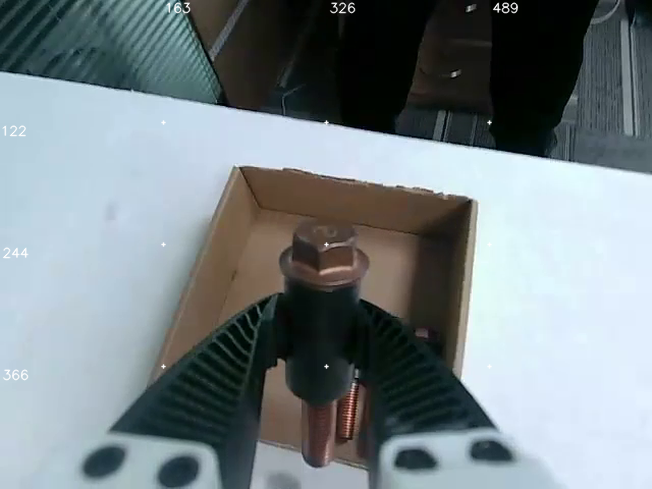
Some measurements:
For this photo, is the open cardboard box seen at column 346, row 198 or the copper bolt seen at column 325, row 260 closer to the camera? the copper bolt
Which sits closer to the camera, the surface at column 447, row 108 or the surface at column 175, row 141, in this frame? the surface at column 175, row 141
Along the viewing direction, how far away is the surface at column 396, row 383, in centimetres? 9.8cm
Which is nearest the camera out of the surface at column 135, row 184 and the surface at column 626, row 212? the surface at column 626, row 212
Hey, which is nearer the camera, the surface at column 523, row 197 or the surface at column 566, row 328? the surface at column 566, row 328
